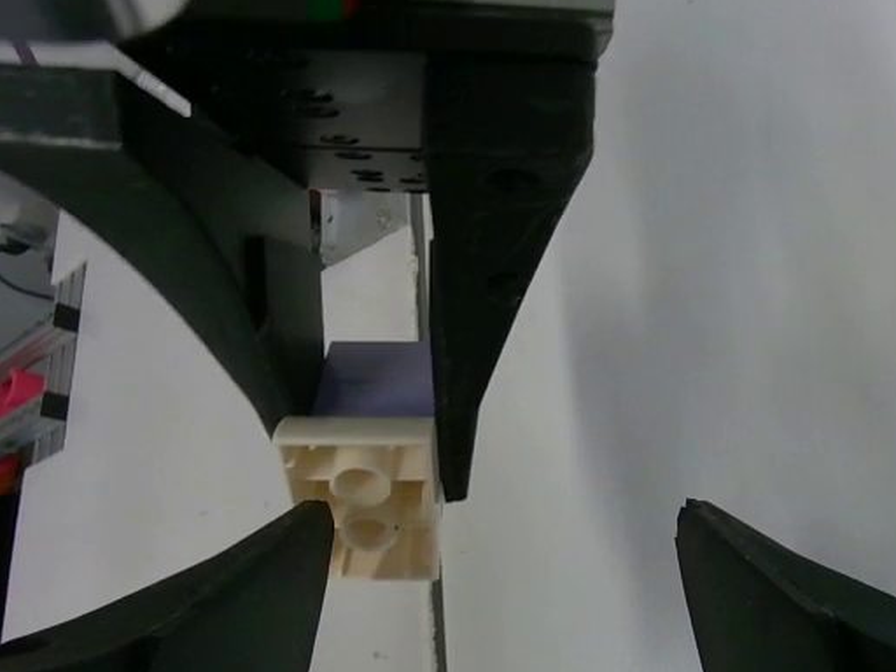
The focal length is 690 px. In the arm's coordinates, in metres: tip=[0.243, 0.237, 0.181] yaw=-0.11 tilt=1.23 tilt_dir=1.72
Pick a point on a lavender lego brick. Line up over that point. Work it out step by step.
Lavender lego brick: at (371, 377)
Spot straight below the gripper: (764, 570)
Offset right in the image ≈ -0.039 m
Offset up in the image ≈ 0.040 m
Image right, in the arm's axes = (cos(yaw), sin(yaw)) = (cos(-0.11), sin(-0.11)) = (0.994, -0.110)
Image up, in the arm's axes = (-sin(yaw), cos(yaw)) = (0.110, 0.994)
Move = offset right · image right + offset up · image up = -0.039 · (0.994, -0.110) + 0.040 · (0.110, 0.994) = (-0.034, 0.044) m
Target = tip + move = (0.243, 0.237) + (-0.034, 0.044) = (0.209, 0.281) m
Length of the move = √((-0.034)² + 0.044²) = 0.056 m
Lined up before moving (within 0.02 m)? 0.056 ≥ 0.02, so no
